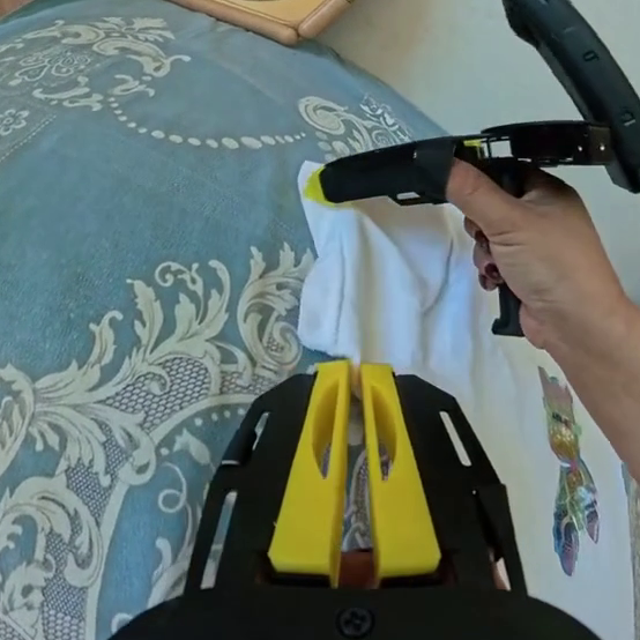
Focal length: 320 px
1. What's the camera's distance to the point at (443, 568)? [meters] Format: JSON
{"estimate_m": 0.051}
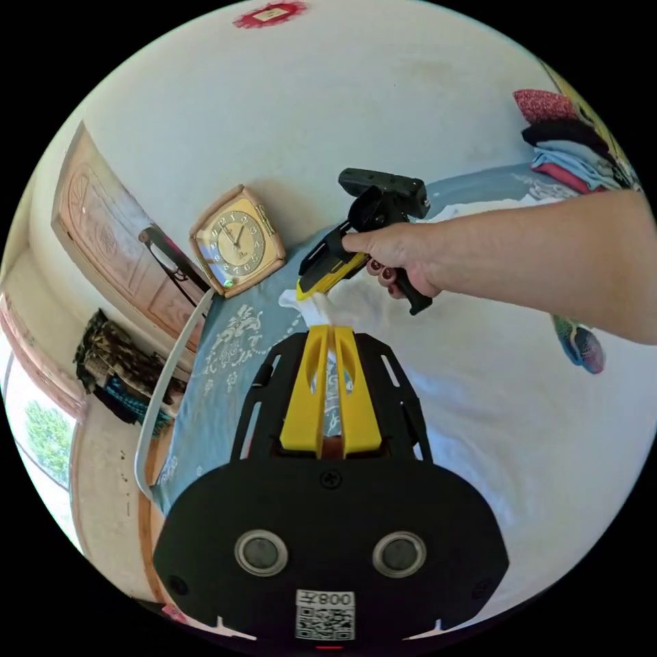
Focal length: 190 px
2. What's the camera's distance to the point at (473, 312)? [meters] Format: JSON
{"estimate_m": 0.229}
